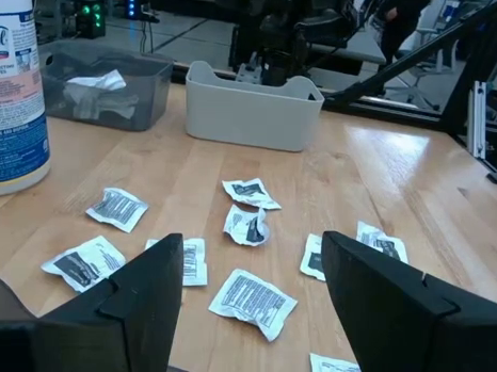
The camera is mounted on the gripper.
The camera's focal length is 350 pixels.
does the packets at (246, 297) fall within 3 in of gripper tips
No
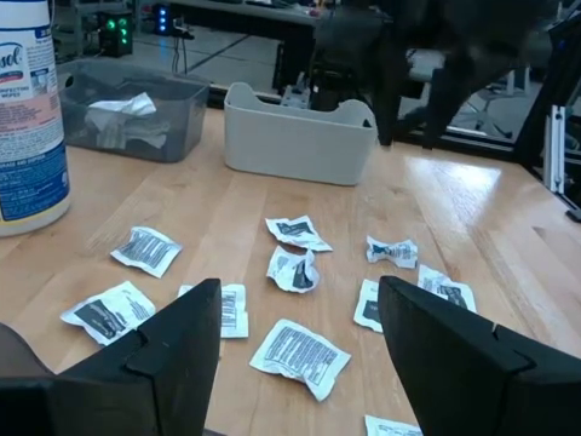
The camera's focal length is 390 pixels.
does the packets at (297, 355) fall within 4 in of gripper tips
No
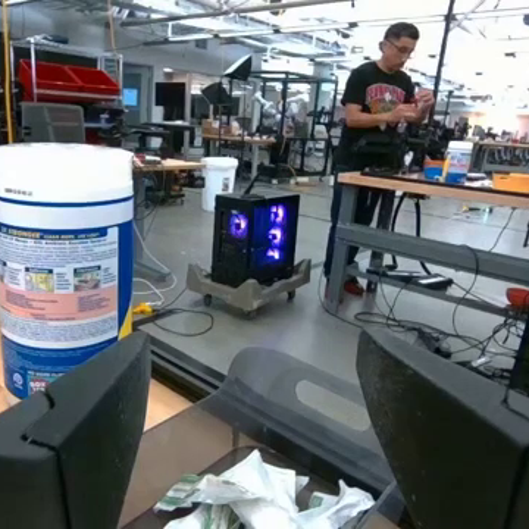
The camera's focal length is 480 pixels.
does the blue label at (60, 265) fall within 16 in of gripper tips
Yes
